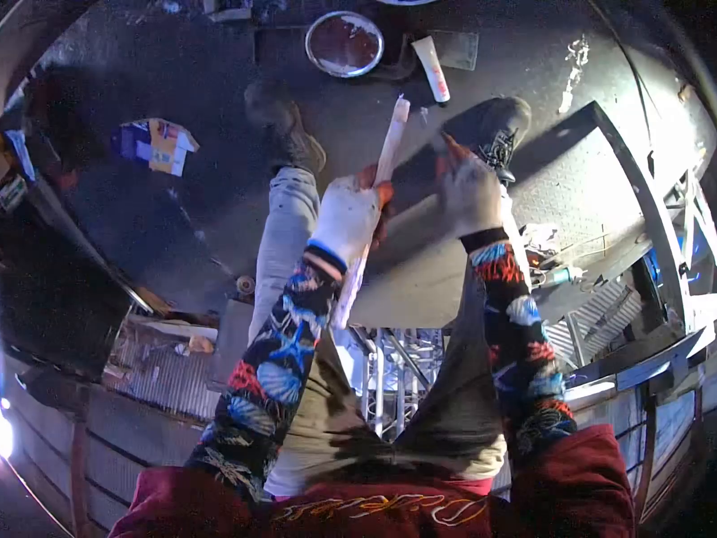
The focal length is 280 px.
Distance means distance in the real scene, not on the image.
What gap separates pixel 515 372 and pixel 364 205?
0.279 metres

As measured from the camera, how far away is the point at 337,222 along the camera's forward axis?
12.14 inches

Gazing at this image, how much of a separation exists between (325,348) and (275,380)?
15.5 cm

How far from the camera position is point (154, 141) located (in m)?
0.593

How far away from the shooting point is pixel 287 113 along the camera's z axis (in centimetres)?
58.3

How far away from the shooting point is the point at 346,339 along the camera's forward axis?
3630 mm

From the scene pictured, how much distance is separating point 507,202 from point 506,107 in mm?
237

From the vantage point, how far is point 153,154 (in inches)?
24.63

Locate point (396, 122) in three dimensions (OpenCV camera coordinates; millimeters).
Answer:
(61, -219, 369)

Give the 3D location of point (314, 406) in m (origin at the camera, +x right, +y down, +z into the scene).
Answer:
(-0.061, 0.204, 0.370)

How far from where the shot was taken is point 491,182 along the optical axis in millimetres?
310

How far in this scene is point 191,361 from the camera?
3.735 meters

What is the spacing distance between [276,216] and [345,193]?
257mm

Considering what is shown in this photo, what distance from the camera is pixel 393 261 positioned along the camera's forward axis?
1.238 meters

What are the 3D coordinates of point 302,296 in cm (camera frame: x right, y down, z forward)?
(-6.3, 3.1, 30.3)

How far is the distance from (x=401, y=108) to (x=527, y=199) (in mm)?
672

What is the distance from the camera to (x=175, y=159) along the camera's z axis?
0.664 meters
